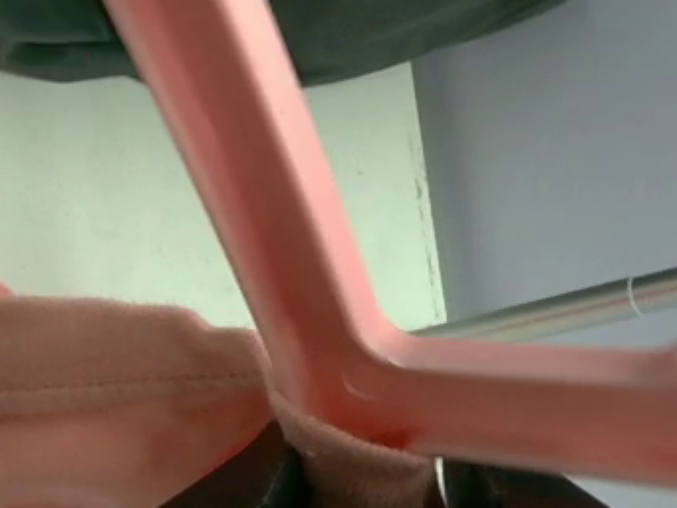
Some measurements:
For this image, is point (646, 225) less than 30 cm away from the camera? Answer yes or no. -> No
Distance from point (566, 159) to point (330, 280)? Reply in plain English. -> About 64.0 cm, straight-line.
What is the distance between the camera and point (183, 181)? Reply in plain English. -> Looks like 54.1 cm.
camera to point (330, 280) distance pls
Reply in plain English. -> The depth is 9.3 cm.
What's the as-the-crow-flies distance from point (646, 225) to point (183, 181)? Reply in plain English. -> That's roughly 37.7 cm.
